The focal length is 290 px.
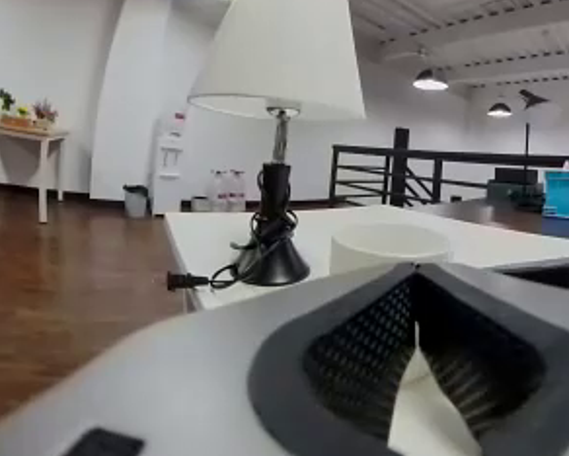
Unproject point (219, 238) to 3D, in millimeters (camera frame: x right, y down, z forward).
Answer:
(-100, 18, 493)

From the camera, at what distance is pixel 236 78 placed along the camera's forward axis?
9.82 inches

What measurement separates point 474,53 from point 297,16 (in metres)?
5.038

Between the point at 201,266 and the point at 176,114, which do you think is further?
the point at 176,114

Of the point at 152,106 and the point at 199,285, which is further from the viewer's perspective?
the point at 152,106

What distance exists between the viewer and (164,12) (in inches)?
104.98

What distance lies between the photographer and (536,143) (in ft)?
12.107

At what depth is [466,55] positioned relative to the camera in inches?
140.33

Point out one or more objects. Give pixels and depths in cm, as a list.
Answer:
- lamp (279, 43): 24.2 cm

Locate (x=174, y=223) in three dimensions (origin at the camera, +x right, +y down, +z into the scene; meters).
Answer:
(-0.191, -0.002, 0.553)

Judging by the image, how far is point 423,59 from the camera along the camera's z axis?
4.212 m

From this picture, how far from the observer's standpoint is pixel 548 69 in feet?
9.078

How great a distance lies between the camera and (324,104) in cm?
25.1

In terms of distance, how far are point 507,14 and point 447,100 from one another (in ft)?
8.999

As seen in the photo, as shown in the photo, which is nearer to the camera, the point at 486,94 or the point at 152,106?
the point at 152,106

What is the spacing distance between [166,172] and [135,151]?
425mm

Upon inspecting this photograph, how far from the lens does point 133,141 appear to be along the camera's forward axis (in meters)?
3.041

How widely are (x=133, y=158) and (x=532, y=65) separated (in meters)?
5.641
